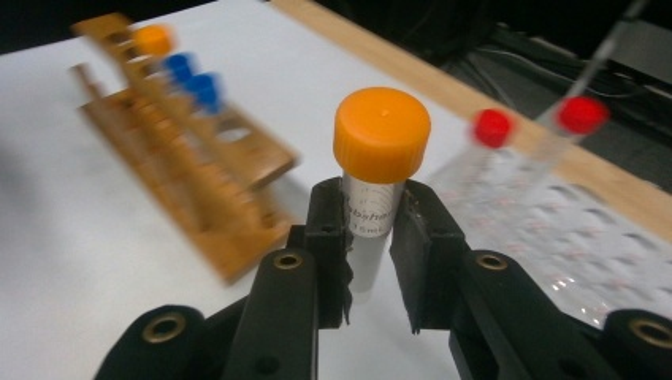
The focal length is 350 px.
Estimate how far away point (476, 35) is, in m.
1.586
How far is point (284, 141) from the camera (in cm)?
33.9
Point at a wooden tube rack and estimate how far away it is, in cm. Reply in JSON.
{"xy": [168, 151], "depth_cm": 29.9}
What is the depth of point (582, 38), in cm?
173.1
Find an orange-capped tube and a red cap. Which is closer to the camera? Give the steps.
Orange-capped tube: at (381, 130), depth ≈ 5.9 cm
Red cap: at (584, 113), depth ≈ 18.6 cm
Comparison: 5.9 < 18.6
Closer to the camera: orange-capped tube
